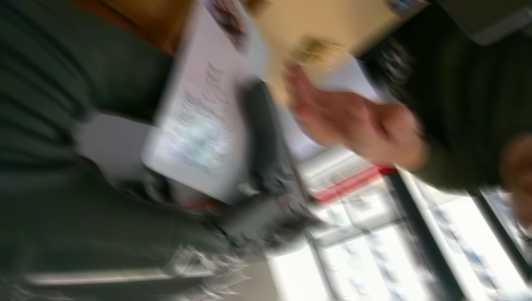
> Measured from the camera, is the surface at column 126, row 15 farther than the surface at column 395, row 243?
nope
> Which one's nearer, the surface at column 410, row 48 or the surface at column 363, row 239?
the surface at column 410, row 48
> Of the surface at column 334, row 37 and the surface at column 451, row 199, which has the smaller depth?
the surface at column 334, row 37
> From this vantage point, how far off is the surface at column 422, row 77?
26.1 inches
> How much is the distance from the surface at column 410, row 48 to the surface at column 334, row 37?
11.2 inches
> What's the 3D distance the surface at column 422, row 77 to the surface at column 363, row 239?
126.0 inches
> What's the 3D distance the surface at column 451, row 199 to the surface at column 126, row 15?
136.4 inches
